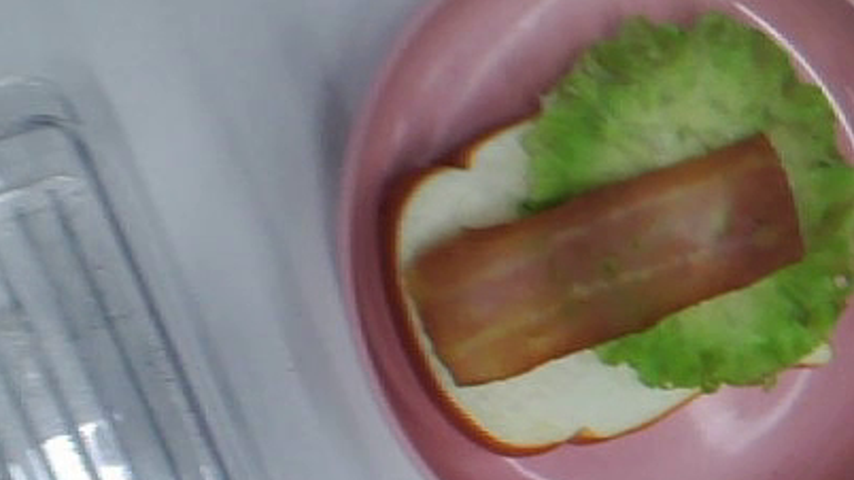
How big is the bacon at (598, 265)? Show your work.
Actual size ≈ 12.4 cm
Opposite edges: (422, 324), (791, 201)
Size in pixels = √((791 − 422)² + (324 − 201)²) = 389 px
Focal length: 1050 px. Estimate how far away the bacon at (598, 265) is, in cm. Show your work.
Depth = focal length × actual size / size in pixels = 1050 × 12.4 / 389 = 33.5 cm
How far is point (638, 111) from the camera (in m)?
0.325
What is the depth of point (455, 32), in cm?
32.3
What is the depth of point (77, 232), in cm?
31.3
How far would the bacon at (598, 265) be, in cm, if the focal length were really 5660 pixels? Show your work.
Depth = focal length × actual size / size in pixels = 5660 × 12.4 / 389 = 180.4 cm
